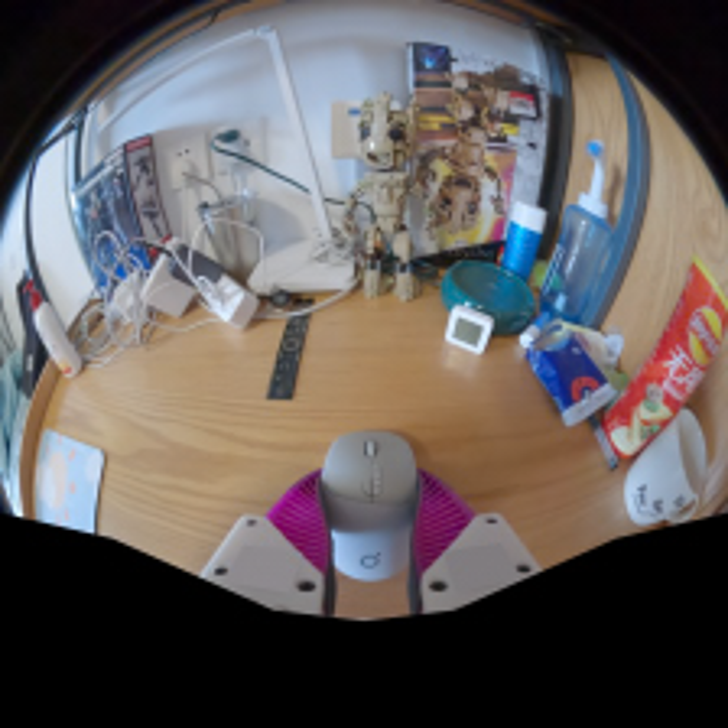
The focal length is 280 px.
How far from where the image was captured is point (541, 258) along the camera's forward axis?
0.359 metres

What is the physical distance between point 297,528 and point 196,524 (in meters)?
0.146

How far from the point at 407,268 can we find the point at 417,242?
0.076m

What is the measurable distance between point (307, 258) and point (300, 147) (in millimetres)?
163

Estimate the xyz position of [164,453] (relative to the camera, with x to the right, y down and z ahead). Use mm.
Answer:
(-189, 85, 208)

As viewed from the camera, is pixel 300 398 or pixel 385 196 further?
pixel 385 196

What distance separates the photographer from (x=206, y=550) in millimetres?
153

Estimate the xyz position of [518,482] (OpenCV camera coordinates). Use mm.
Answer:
(124, 96, 190)

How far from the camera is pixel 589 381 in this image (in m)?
0.221

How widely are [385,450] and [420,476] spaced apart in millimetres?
25

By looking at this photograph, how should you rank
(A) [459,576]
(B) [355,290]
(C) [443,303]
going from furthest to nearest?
(B) [355,290] → (C) [443,303] → (A) [459,576]

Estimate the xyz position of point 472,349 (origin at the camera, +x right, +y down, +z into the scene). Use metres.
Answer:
(0.114, -0.015, 0.285)

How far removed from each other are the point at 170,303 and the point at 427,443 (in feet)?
1.187

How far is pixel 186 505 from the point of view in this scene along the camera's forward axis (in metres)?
0.178

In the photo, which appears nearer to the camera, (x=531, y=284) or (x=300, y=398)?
(x=300, y=398)

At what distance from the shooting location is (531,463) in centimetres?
20.0

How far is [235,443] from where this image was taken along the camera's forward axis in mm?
221

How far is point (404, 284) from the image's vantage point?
33.3 centimetres

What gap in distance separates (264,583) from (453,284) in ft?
1.079

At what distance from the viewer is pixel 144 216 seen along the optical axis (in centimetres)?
30.2

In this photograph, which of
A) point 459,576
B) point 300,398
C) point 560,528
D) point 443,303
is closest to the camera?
point 459,576

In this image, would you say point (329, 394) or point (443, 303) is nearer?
point (329, 394)

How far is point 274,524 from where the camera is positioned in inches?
3.70
